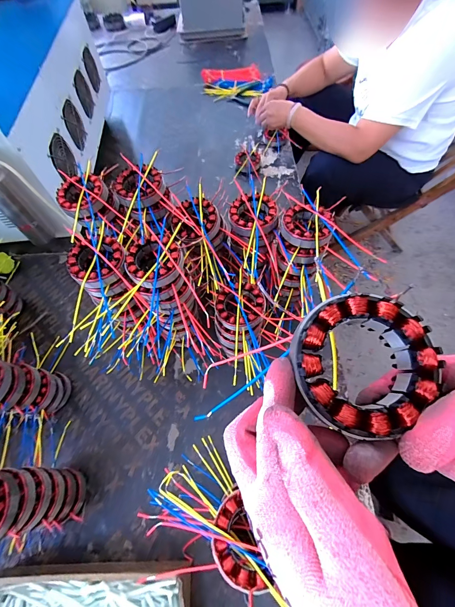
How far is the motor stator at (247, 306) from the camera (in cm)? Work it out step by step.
Endpoints: (214, 306), (265, 306)
True size ≈ 9.0 cm
Size in the image = 265 − 214 = 51 px
Focal length ≈ 280 px
Depth = focal length × true size / size in the image = 280 × 9.0 / 51 = 49.4 cm
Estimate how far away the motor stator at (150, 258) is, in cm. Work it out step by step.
Endpoints: (124, 262), (183, 262)
True size ≈ 9.2 cm
Size in the image = 183 − 124 = 59 px
Depth = focal length × true size / size in the image = 280 × 9.2 / 59 = 43.7 cm
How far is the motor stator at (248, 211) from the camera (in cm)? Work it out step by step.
Endpoints: (228, 215), (278, 215)
True size ≈ 9.2 cm
Size in the image = 278 − 228 = 50 px
Depth = focal length × true size / size in the image = 280 × 9.2 / 50 = 51.5 cm
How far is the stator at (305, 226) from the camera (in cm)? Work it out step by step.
Endpoints: (279, 226), (330, 226)
True size ≈ 8.6 cm
Size in the image = 330 − 279 = 51 px
Depth = focal length × true size / size in the image = 280 × 8.6 / 51 = 47.2 cm
